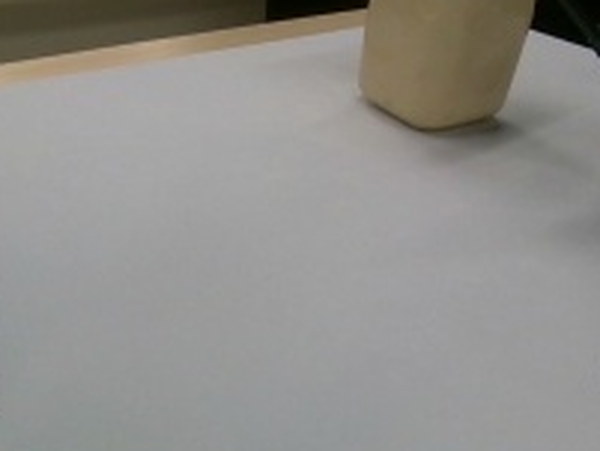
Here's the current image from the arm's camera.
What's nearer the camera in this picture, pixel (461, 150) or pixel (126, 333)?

Pixel (126, 333)

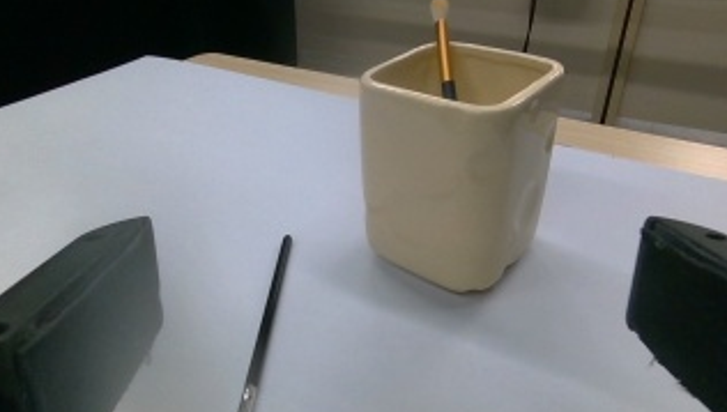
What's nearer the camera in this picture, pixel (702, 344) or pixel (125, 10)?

Pixel (702, 344)

